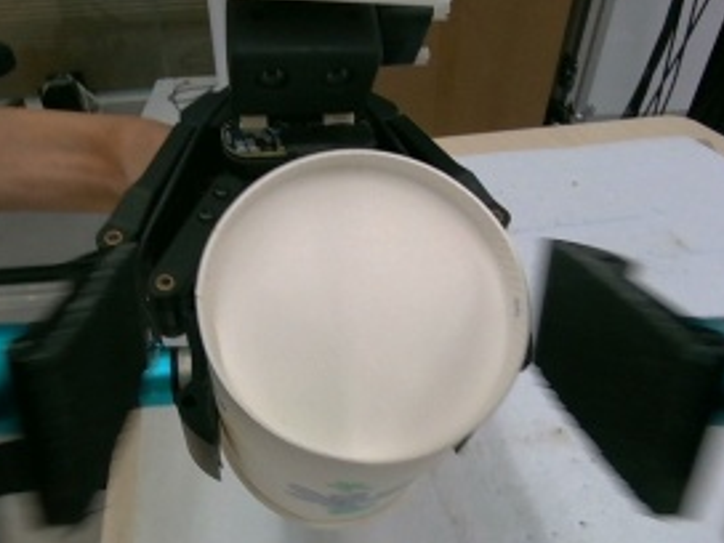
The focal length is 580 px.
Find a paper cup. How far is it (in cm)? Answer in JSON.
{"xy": [363, 315], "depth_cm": 9.6}
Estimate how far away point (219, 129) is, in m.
0.177
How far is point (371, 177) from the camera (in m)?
0.104
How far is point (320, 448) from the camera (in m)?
0.088
